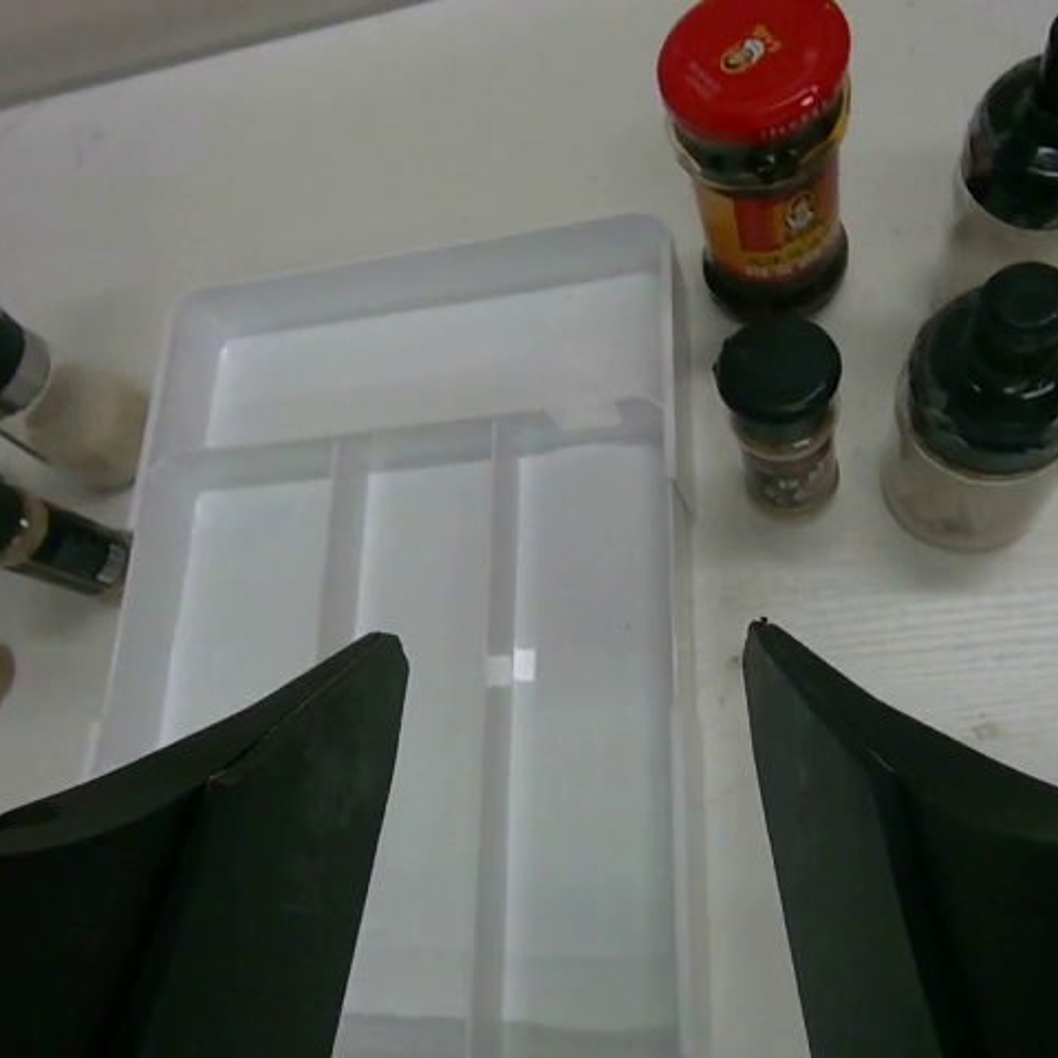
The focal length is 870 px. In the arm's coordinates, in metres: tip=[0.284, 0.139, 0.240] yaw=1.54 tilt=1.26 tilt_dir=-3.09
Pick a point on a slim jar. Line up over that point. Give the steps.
Slim jar: pixel (1006, 375)
Where the gripper would land: (738, 779)
Gap right in the picture ≈ 0.101 m
Gap up in the picture ≈ 0.101 m
Picture right, in the arm's axes = (cos(yaw), sin(yaw)) = (cos(1.54), sin(1.54)) = (0.031, 1.000)
Picture up, in the arm's axes = (-sin(yaw), cos(yaw)) = (-1.000, 0.031)
Move = gap right × picture right + gap up × picture up = 0.101 × (0.031, 1.000) + 0.101 × (-1.000, 0.031) = (-0.098, 0.104) m
Target = tip + move = (0.284, 0.139) + (-0.098, 0.104) = (0.186, 0.243) m
Length of the move = √((-0.098)² + 0.104²) = 0.143 m
Lined up to begin with (within 0.02 m)? 0.143 ≥ 0.02, so no
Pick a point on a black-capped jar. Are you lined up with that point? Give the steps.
Black-capped jar: pixel (781, 364)
Where the gripper would land: (738, 779)
Gap right in the picture ≈ 0.036 m
Gap up in the picture ≈ 0.121 m
Picture right, in the arm's axes = (cos(yaw), sin(yaw)) = (cos(1.54), sin(1.54)) = (0.031, 1.000)
Picture up, in the arm's axes = (-sin(yaw), cos(yaw)) = (-1.000, 0.031)
Move = gap right × picture right + gap up × picture up = 0.036 × (0.031, 1.000) + 0.121 × (-1.000, 0.031) = (-0.120, 0.040) m
Target = tip + move = (0.284, 0.139) + (-0.120, 0.040) = (0.164, 0.179) m
Length of the move = √((-0.120)² + 0.040²) = 0.126 m
Lined up (within 0.02 m)? 0.126 ≥ 0.02, so no
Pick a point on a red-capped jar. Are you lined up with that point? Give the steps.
Red-capped jar: pixel (752, 71)
Where the gripper would land: (738, 779)
Gap right in the picture ≈ 0.038 m
Gap up in the picture ≈ 0.214 m
Picture right, in the arm's axes = (cos(yaw), sin(yaw)) = (cos(1.54), sin(1.54)) = (0.031, 1.000)
Picture up, in the arm's axes = (-sin(yaw), cos(yaw)) = (-1.000, 0.031)
Move = gap right × picture right + gap up × picture up = 0.038 × (0.031, 1.000) + 0.214 × (-1.000, 0.031) = (-0.213, 0.045) m
Target = tip + move = (0.284, 0.139) + (-0.213, 0.045) = (0.071, 0.184) m
Length of the move = √((-0.213)² + 0.045²) = 0.218 m
Lined up (within 0.02 m)? 0.218 ≥ 0.02, so no
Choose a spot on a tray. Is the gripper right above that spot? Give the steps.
Tray: pixel (428, 446)
Where the gripper would land: (738, 779)
Gap right in the picture ≈ -0.132 m
Gap up in the picture ≈ 0.156 m
Picture right, in the arm's axes = (cos(yaw), sin(yaw)) = (cos(1.54), sin(1.54)) = (0.031, 1.000)
Picture up, in the arm's axes = (-sin(yaw), cos(yaw)) = (-1.000, 0.031)
Move = gap right × picture right + gap up × picture up = -0.132 × (0.031, 1.000) + 0.156 × (-1.000, 0.031) = (-0.160, -0.127) m
Target = tip + move = (0.284, 0.139) + (-0.160, -0.127) = (0.124, 0.012) m
Length of the move = √((-0.160)² + (-0.127)²) = 0.204 m
Lined up (within 0.02 m)? 0.204 ≥ 0.02, so no
